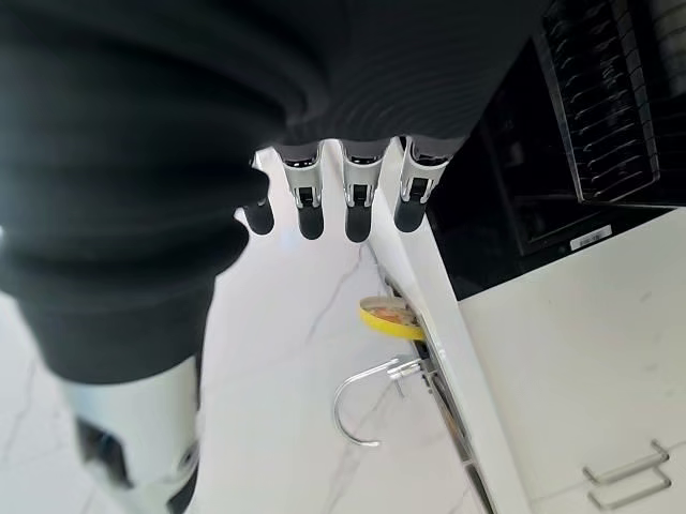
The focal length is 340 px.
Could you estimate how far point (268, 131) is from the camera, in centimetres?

Its depth is about 6.2 centimetres.

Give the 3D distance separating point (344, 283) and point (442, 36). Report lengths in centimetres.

The distance is about 95.0 centimetres.

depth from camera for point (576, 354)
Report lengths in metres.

0.562 metres.

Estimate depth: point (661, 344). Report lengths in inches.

Looks like 22.4 inches.

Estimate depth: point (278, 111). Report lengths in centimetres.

Point (278, 111) sits about 6.1 centimetres away.

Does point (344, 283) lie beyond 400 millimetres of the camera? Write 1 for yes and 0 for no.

1

